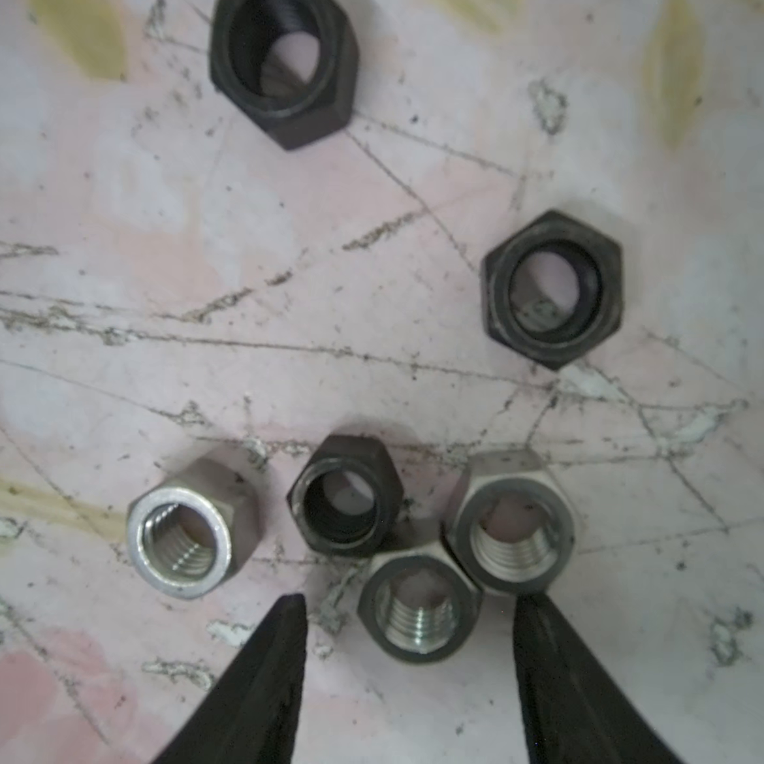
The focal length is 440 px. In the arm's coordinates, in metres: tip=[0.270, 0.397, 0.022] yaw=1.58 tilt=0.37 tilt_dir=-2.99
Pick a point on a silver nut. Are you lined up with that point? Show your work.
Silver nut: pixel (419, 610)
Going straight down, the gripper lands at: (408, 620)
Gap right in the image ≈ 0.002 m
Gap up in the image ≈ 0.000 m
Image right, in the arm's axes = (cos(yaw), sin(yaw)) = (cos(1.58), sin(1.58)) = (-0.009, 1.000)
Image up, in the arm's axes = (-sin(yaw), cos(yaw)) = (-1.000, -0.009)
Move = gap right * image right + gap up * image up = 0.002 * (-0.009, 1.000) + 0.000 * (-1.000, -0.009) = (0.000, 0.002) m
New position = tip + move = (0.270, 0.397) + (0.000, 0.002) = (0.270, 0.399) m
Length of the move = sqrt(0.000^2 + 0.002^2) = 0.002 m
Lined up (within 0.02 m)? 0.002 < 0.02, so yes
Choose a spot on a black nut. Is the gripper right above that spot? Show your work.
Black nut: pixel (344, 498)
Going straight down, the gripper lands at: (408, 620)
Gap right in the image ≈ -0.015 m
Gap up in the image ≈ 0.024 m
Image right, in the arm's axes = (cos(yaw), sin(yaw)) = (cos(1.58), sin(1.58)) = (-0.009, 1.000)
Image up, in the arm's axes = (-sin(yaw), cos(yaw)) = (-1.000, -0.009)
Move = gap right * image right + gap up * image up = -0.015 * (-0.009, 1.000) + 0.024 * (-1.000, -0.009) = (-0.024, -0.015) m
New position = tip + move = (0.270, 0.397) + (-0.024, -0.015) = (0.246, 0.382) m
Length of the move = sqrt((-0.024)^2 + (-0.015)^2) = 0.028 m
Lined up (within 0.02 m)? 0.028 >= 0.02, so no
